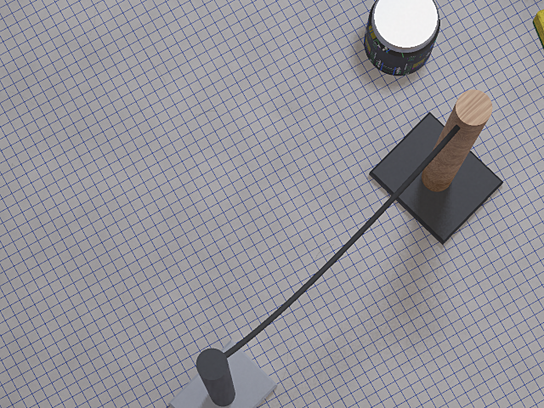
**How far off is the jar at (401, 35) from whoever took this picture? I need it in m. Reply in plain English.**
1.7 meters from the camera.

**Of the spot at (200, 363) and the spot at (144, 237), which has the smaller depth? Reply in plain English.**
The spot at (200, 363) is nearer the lens.

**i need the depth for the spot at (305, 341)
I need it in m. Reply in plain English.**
1.8 meters, roughly.

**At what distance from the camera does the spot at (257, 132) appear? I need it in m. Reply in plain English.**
Maybe 1.8 meters.

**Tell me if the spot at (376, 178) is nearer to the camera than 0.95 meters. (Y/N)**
N

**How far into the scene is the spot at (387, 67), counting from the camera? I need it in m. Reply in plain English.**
I'd say 1.8 meters.

